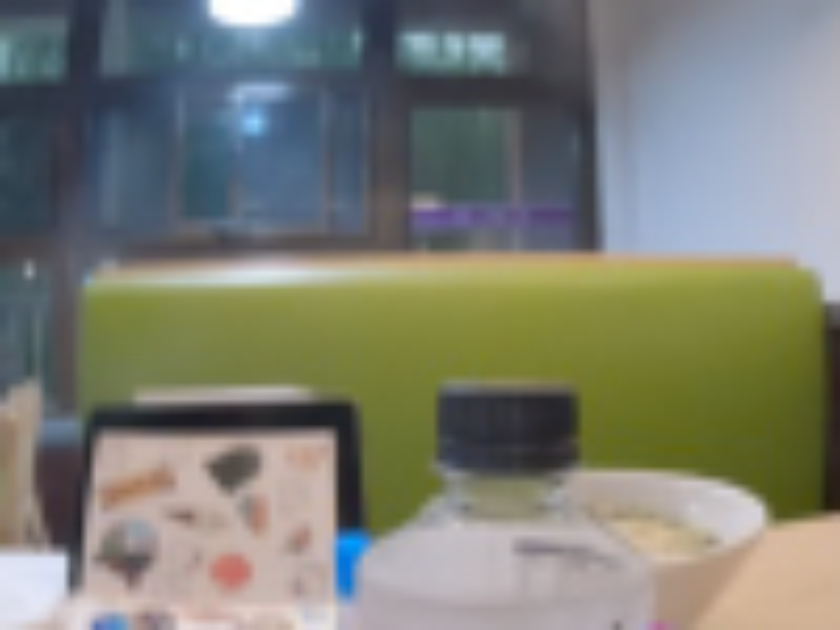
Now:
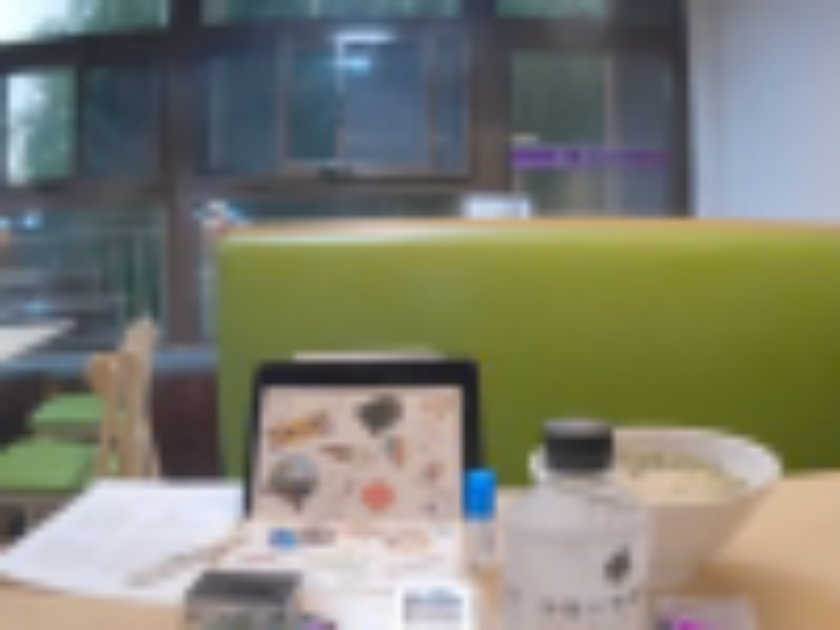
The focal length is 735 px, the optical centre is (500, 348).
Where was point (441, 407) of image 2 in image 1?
[310, 458]
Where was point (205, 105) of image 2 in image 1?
[98, 160]
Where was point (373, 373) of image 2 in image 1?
[228, 416]
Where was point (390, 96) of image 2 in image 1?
[288, 153]
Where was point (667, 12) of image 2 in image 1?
[574, 65]
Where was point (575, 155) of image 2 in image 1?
[477, 214]
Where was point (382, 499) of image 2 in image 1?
[236, 575]
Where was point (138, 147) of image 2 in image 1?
[29, 203]
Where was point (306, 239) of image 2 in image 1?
[177, 280]
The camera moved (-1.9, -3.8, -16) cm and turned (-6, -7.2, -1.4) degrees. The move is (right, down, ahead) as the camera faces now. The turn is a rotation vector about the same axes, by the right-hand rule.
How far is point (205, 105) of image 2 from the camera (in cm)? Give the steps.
Same point in image 1: (98, 160)
Lens distortion: too large to triangulate
Depth by eye ≈ 286.7 cm
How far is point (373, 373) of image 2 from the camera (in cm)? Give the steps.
Same point in image 1: (228, 416)
Lens distortion: too large to triangulate
Depth by eye ≈ 77.1 cm
